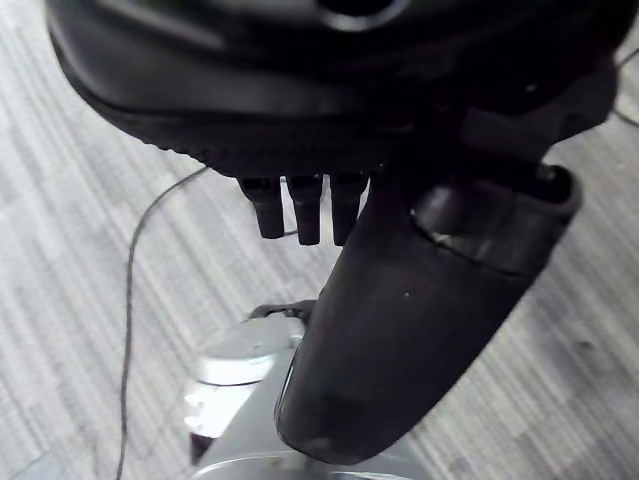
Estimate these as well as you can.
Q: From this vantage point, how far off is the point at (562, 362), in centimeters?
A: 64.3 cm
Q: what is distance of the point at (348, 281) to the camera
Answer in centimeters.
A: 6.9 cm
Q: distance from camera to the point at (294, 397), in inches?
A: 4.2 in
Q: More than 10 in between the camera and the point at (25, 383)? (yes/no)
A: yes
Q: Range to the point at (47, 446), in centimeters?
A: 60.5 cm
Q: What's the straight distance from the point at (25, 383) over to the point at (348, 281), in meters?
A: 0.891 m
